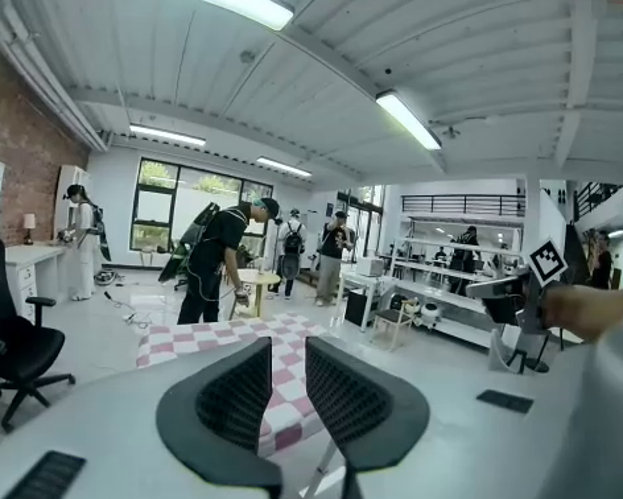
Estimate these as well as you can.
Give the depth of the point at (320, 314) relative to the camera. Report lengths in meters. Answer: 3.69 m
Give the depth of the point at (296, 196) relative to the camera. Report lengths in meters. Answer: 6.70 m
Give the depth of the point at (448, 297) relative to the camera. Report lengths in meters. Answer: 3.37 m
Give the depth of the point at (144, 122) relative to the camera. Report lengths in meters. Answer: 2.73 m
Give the depth of the point at (347, 79) relative to the camera. Report lengths in meters. Answer: 1.59 m
Give the depth of the point at (320, 160) relative to the camera. Report lengths in meters. Answer: 4.36 m
what is distance of the point at (164, 159) to the camera
Report lengths in meters. Answer: 4.22 m
